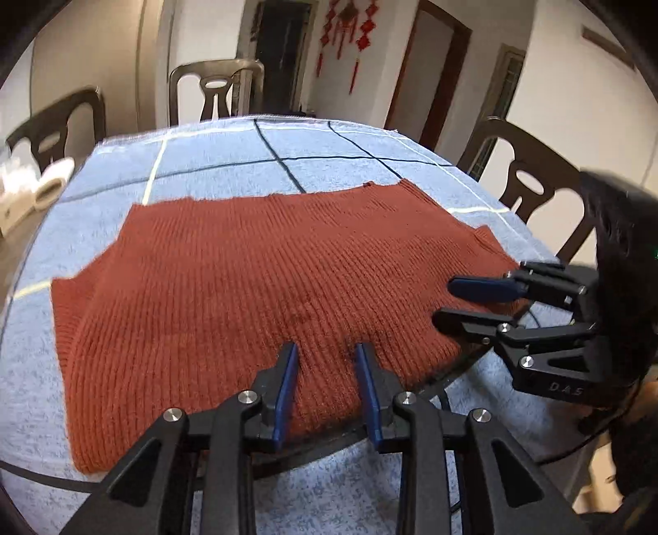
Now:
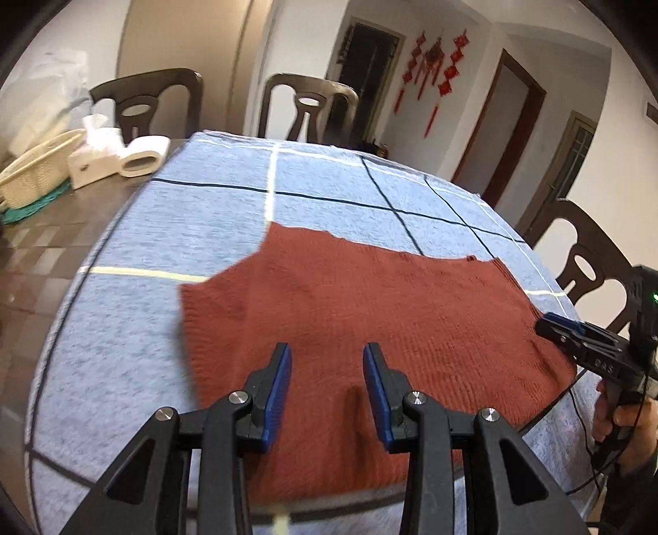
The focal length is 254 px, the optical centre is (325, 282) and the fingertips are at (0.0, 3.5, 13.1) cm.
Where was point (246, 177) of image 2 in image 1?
[134, 172]
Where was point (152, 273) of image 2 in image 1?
[48, 283]
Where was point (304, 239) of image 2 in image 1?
[163, 211]
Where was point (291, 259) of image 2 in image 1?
[144, 233]
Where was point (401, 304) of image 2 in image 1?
[266, 246]
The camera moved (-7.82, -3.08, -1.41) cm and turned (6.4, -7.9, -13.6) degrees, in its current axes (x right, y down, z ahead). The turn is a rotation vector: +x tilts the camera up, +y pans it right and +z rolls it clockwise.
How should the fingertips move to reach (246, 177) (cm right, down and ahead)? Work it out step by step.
In image 1: (134, 172)
Lens distortion: too large to triangulate
Depth by eye ~ 30.6 cm
Right of the camera ~ -10.5 cm
Down from the camera ~ -14.0 cm
Offset = (right, down, depth) - fingertips = (-10.5, -14.0, 30.6) - (0.0, 3.5, 13.1) = (-10.5, -17.5, 17.5) cm
Between the fingers? no
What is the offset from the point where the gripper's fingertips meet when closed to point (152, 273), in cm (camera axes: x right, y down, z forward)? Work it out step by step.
In image 1: (48, 283)
Lens distortion: too large to triangulate
Depth by eye ~ 16.1 cm
Right of the camera ~ -13.2 cm
Down from the camera ~ -0.7 cm
Offset = (right, down, depth) - fingertips = (-13.2, -0.7, 16.1) - (0.0, 3.5, 13.1) = (-13.2, -4.2, 3.0) cm
Between the fingers? no
